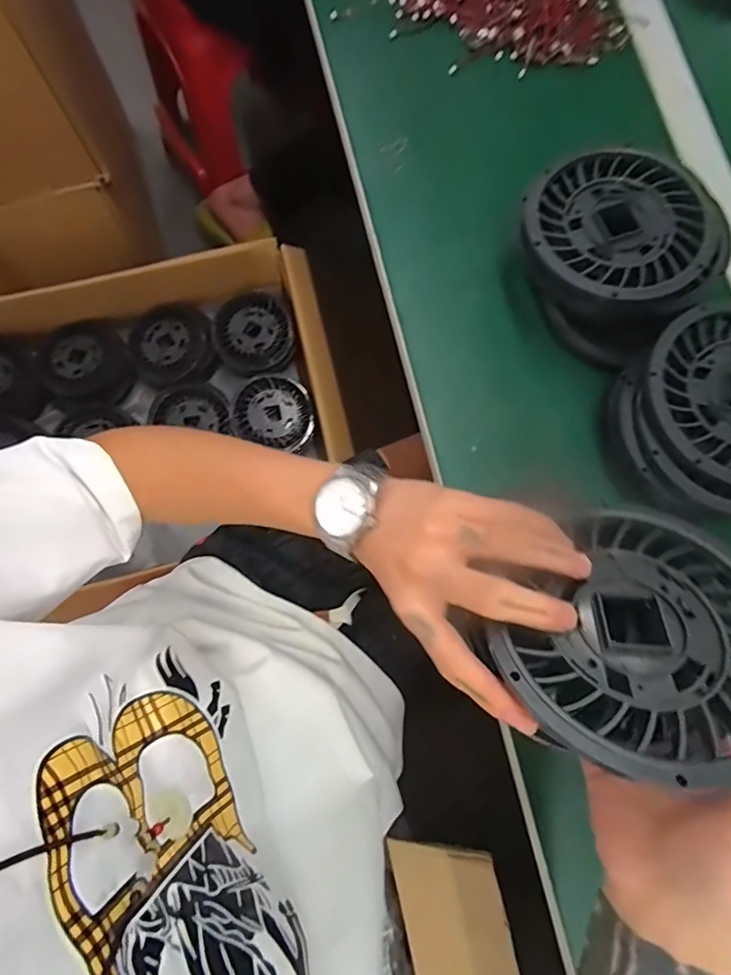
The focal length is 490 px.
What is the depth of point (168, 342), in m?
0.798
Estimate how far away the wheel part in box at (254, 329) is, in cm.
82.5
